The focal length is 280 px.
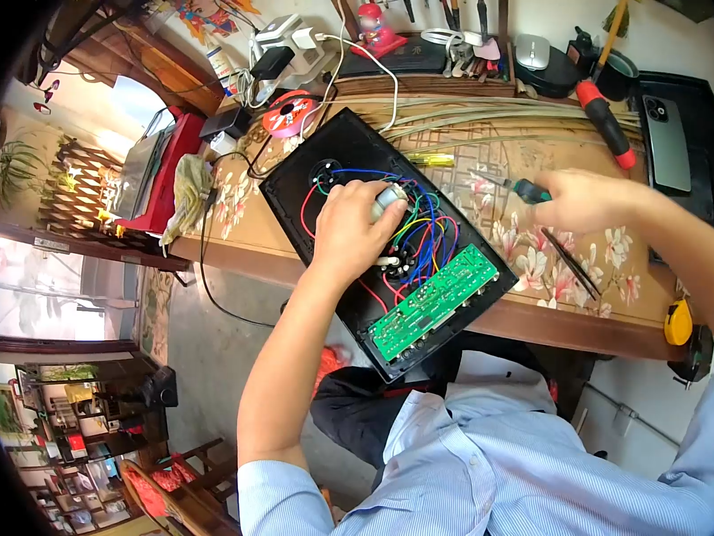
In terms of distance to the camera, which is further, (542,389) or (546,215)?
(542,389)

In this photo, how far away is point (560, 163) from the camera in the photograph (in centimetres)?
29.4

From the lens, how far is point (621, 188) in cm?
14.2

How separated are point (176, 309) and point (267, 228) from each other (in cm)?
168.6

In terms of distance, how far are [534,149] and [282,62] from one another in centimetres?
42.9

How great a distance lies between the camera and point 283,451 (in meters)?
0.241

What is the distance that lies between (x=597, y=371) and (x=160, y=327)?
258.4 centimetres

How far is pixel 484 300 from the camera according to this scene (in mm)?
289

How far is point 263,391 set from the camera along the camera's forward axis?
247mm

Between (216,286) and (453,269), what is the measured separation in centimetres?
150.6

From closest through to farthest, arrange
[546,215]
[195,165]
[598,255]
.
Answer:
1. [546,215]
2. [598,255]
3. [195,165]

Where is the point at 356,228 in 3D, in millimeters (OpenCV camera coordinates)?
(-1, -40, 280)

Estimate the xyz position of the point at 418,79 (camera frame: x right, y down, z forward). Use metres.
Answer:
(0.091, -0.304, 0.360)

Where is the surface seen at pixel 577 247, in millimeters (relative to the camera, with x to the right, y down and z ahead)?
(285, -28, 272)

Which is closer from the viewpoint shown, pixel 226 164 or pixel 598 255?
pixel 598 255

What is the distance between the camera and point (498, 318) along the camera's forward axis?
30.4 cm

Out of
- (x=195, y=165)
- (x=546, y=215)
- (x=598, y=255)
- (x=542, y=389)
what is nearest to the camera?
(x=546, y=215)

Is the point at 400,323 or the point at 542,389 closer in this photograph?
the point at 400,323

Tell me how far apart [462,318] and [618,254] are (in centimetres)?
25.0

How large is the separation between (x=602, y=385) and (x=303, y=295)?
3.105 ft

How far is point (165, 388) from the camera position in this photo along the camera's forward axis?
151.6 centimetres

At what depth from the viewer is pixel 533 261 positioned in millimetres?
294

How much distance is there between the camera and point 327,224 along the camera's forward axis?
29.4 centimetres
